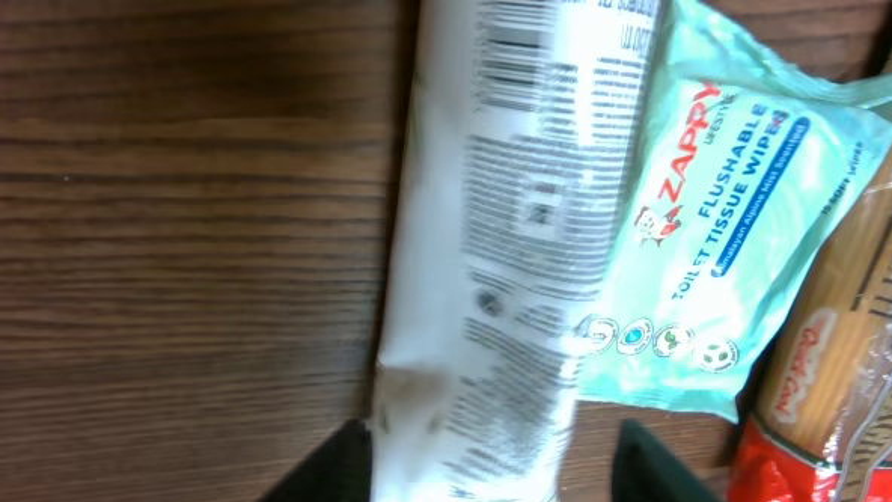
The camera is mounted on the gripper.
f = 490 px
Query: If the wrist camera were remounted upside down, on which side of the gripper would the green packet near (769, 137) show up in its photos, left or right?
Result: left
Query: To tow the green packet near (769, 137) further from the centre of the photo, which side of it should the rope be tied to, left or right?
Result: right
